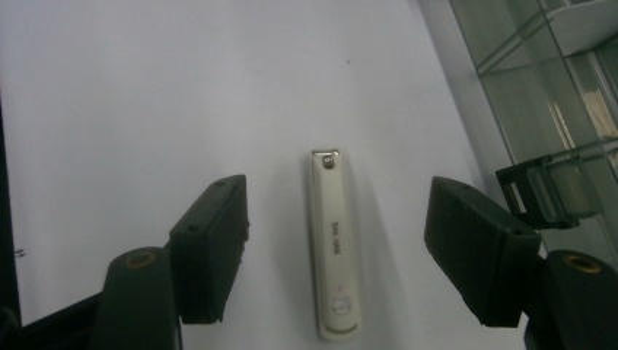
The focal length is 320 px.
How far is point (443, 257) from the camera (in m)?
0.087
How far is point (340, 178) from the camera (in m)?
0.120
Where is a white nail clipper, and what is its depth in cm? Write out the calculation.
Pixel: (333, 235)
Endpoints: (313, 246), (353, 243)
Size in the image = √((353 − 313)² + (246 − 243)²) = 40 px
Actual size ≈ 1.5 cm
Distance = focal length × actual size ÷ size in the image = 320 × 1.5 ÷ 40 = 12.0 cm
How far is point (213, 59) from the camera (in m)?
0.136
